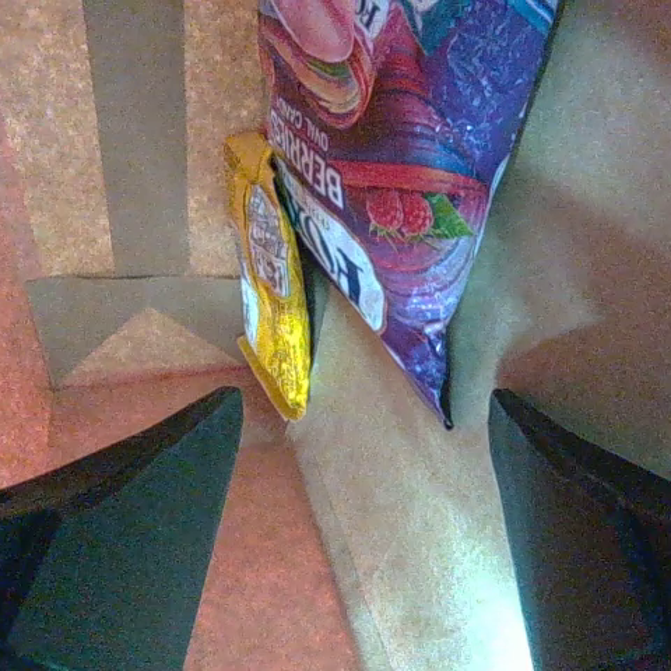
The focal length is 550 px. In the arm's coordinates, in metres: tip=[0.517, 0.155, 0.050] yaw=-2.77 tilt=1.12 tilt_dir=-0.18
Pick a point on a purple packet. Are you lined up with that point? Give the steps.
Purple packet: pixel (393, 139)
Going straight down, the gripper lands at: (423, 387)
Gap right in the image: about 0.006 m, after correcting for the viewing angle (in raw pixels, the point is left of the landing spot)
Gap up in the image: about 0.068 m
Image right, in the arm's axes = (cos(yaw), sin(yaw)) = (cos(-2.77), sin(-2.77)) = (-0.932, -0.363)
Image up, in the arm's axes = (-sin(yaw), cos(yaw)) = (0.363, -0.932)
Move = gap right * image right + gap up * image up = 0.006 * (-0.932, -0.363) + 0.068 * (0.363, -0.932) = (0.019, -0.066) m
New position = tip + move = (0.517, 0.155) + (0.019, -0.066) = (0.536, 0.089) m
Distance to move = sqrt(0.019^2 + (-0.066)^2) = 0.069 m
Lined up (within 0.02 m)? 0.069 >= 0.02, so no
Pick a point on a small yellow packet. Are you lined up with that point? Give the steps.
Small yellow packet: pixel (274, 343)
Going straight down, the gripper lands at: (423, 387)
Gap right in the image: about -0.093 m
Gap up in the image: about -0.018 m, after correcting for the viewing angle (in raw pixels, the point is above the landing spot)
Image right, in the arm's axes = (cos(yaw), sin(yaw)) = (cos(-2.77), sin(-2.77)) = (-0.932, -0.363)
Image up, in the arm's axes = (-sin(yaw), cos(yaw)) = (0.363, -0.932)
Move = gap right * image right + gap up * image up = -0.093 * (-0.932, -0.363) + (-0.018) * (0.363, -0.932) = (0.080, 0.051) m
New position = tip + move = (0.517, 0.155) + (0.080, 0.051) = (0.597, 0.206) m
Distance to move = sqrt(0.080^2 + 0.051^2) = 0.095 m
Lined up (within 0.02 m)? 0.095 >= 0.02, so no
